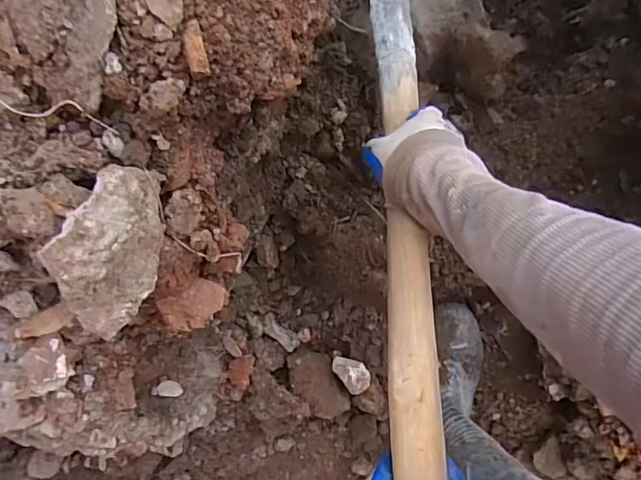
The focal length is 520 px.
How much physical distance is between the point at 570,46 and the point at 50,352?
2.533 ft

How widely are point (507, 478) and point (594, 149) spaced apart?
42.2cm

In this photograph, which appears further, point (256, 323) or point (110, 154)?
point (256, 323)

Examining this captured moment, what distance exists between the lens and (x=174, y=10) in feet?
1.260

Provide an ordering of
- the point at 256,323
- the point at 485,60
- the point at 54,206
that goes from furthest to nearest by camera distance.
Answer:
the point at 256,323, the point at 485,60, the point at 54,206

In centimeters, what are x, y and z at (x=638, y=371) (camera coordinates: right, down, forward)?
(14.6, 6.1, 25.0)

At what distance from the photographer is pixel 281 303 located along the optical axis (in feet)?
2.648

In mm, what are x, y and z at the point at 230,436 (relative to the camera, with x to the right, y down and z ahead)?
(-151, 328, 856)

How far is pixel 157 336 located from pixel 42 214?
12.09 inches

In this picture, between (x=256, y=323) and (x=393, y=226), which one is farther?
(x=256, y=323)

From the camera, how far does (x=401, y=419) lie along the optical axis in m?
0.362

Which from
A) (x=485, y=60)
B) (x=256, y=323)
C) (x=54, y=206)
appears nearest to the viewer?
(x=54, y=206)

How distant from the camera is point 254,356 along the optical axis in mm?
780

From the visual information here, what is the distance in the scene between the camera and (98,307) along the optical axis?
41.2 cm

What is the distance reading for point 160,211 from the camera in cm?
45.3

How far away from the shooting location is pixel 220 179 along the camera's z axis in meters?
0.515

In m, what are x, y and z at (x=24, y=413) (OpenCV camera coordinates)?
(-0.364, 0.214, 0.615)

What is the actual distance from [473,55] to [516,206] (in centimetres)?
33.5

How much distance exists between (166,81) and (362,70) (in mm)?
336

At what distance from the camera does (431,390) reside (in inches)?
14.60

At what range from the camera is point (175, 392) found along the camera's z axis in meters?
0.710

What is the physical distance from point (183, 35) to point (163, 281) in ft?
0.748

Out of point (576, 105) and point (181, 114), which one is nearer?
point (181, 114)
